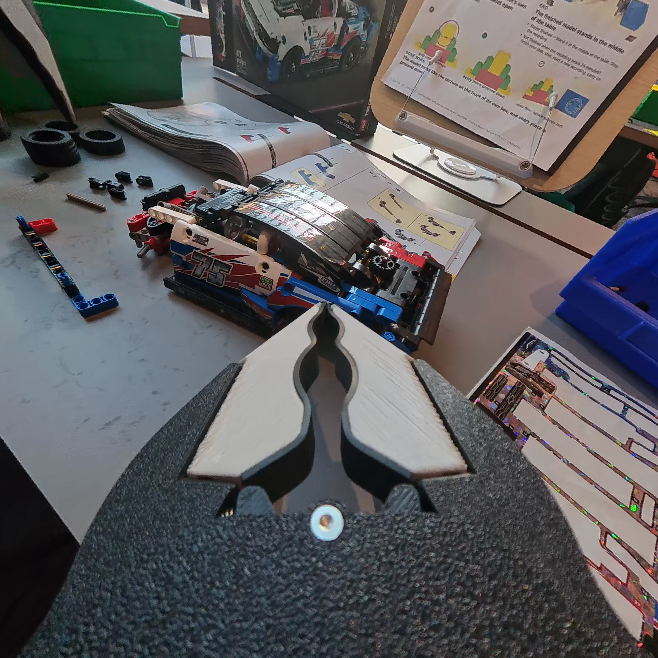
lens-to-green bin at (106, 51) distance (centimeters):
42
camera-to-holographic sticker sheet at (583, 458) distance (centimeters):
21
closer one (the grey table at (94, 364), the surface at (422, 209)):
grey table at (94, 364)
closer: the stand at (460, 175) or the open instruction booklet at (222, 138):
open instruction booklet
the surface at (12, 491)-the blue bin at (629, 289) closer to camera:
surface at (12, 491)
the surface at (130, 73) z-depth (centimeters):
45
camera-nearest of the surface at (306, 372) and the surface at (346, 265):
surface at (306, 372)
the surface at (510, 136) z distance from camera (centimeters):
42
